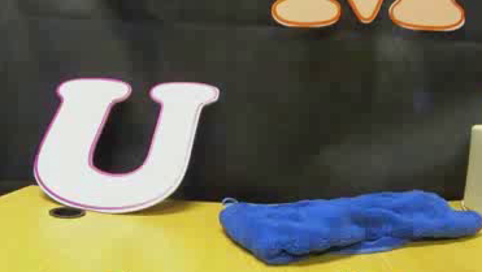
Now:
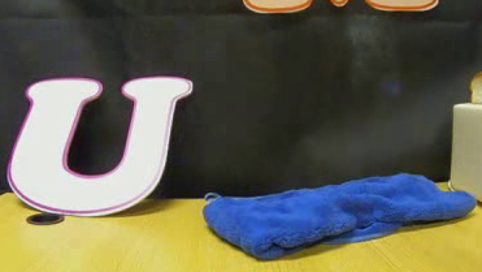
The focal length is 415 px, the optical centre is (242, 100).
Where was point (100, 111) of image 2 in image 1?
[128, 112]
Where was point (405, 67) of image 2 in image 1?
[430, 85]
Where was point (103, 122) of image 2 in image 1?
[129, 123]
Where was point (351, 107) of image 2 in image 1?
[372, 121]
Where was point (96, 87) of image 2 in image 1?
[125, 89]
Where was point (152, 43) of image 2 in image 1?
[182, 49]
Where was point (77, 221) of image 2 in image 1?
[97, 217]
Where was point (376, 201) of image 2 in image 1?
[386, 215]
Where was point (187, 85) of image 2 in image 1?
[214, 91]
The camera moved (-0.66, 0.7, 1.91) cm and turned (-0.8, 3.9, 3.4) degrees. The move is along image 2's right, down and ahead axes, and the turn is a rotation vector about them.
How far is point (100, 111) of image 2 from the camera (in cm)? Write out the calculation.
Match in image 1: (128, 112)
Lens distortion: too large to triangulate
Depth ≈ 66.6 cm
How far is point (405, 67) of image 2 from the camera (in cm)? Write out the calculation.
Match in image 1: (430, 85)
Lens distortion: too large to triangulate
Depth ≈ 69.1 cm
